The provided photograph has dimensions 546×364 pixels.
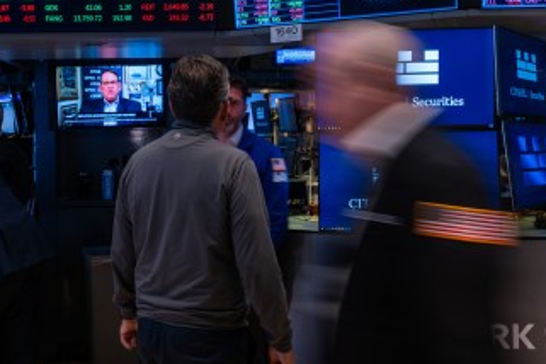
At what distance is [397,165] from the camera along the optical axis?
2.02 metres

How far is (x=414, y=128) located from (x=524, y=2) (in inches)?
77.4

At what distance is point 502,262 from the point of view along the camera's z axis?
6.95 feet

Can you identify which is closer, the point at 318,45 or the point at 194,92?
the point at 194,92

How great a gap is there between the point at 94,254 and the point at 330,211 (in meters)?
1.84

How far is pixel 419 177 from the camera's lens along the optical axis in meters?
2.01

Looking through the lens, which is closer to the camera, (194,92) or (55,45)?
(194,92)

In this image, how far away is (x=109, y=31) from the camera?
13.0ft

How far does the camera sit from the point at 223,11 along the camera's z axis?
4.02 m

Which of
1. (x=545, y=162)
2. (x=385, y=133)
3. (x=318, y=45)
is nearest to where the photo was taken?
(x=385, y=133)

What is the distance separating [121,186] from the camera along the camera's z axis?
7.92ft

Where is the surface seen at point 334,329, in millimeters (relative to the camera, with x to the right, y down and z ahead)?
(167, 406, 2234)

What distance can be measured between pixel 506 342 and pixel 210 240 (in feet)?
5.90

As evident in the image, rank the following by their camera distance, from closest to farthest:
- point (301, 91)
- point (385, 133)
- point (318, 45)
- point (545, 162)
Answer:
point (385, 133), point (318, 45), point (545, 162), point (301, 91)

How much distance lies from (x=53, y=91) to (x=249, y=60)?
1831 millimetres

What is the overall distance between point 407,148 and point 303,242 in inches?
68.9

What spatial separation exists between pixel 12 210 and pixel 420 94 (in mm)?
1904

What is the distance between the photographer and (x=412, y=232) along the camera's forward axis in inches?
78.5

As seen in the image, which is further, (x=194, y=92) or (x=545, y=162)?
(x=545, y=162)

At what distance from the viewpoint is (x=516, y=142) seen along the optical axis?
3707 mm

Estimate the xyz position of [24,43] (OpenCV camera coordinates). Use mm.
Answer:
(-1305, -728, 4059)

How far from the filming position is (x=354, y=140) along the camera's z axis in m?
2.11

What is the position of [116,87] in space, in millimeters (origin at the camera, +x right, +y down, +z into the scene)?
(-1033, -623, 5150)
